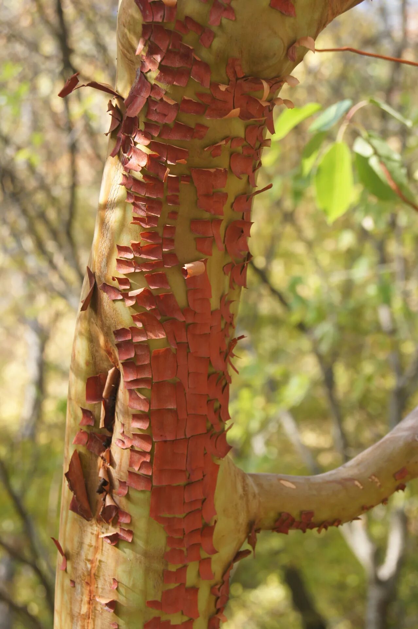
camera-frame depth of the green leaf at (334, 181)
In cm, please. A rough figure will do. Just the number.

78

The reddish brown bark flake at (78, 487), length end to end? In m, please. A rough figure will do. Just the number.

0.05

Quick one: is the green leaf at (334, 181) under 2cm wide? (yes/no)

No.

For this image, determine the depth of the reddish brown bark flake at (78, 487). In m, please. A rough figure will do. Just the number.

0.55

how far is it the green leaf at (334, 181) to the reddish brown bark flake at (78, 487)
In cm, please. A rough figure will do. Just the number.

39

